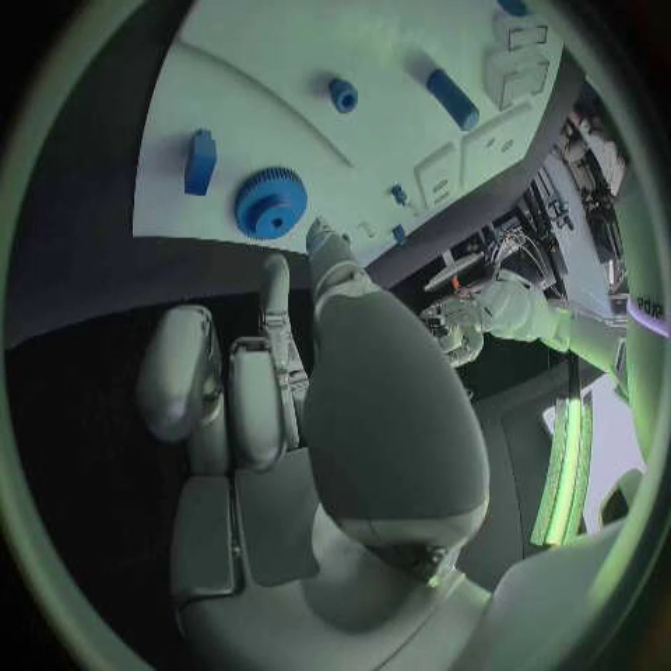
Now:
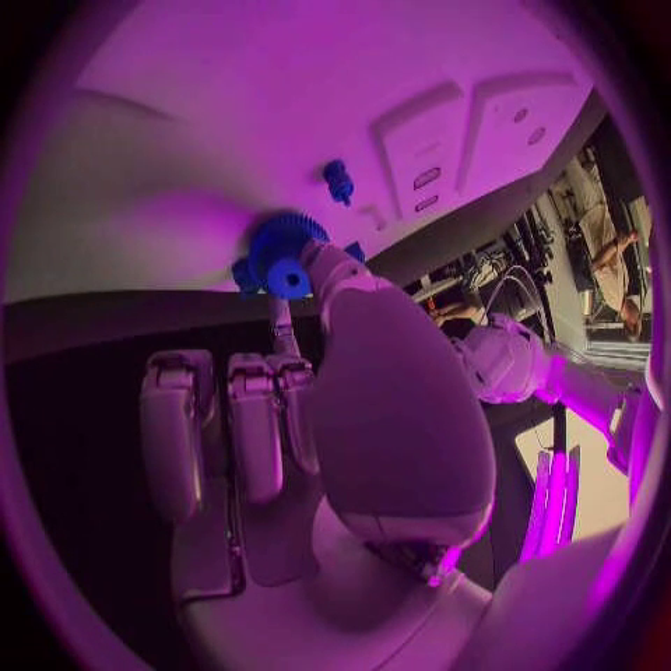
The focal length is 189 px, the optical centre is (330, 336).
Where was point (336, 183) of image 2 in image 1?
[399, 196]
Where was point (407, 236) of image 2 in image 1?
[431, 219]
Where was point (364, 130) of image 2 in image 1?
[411, 171]
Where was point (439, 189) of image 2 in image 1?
[448, 189]
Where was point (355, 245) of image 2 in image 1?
[399, 226]
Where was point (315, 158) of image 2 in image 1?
[389, 185]
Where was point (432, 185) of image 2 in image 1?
[444, 188]
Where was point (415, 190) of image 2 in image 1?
[435, 193]
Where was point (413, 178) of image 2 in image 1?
[432, 187]
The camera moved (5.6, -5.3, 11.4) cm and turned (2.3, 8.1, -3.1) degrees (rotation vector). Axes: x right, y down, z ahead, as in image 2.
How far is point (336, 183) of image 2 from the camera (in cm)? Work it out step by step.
Same point in image 1: (399, 196)
Lens distortion: too large to triangulate
Estimated depth ≈ 9.0 cm
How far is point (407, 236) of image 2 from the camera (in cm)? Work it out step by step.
Same point in image 1: (431, 219)
Lens distortion: too large to triangulate
Estimated depth ≈ 22.4 cm
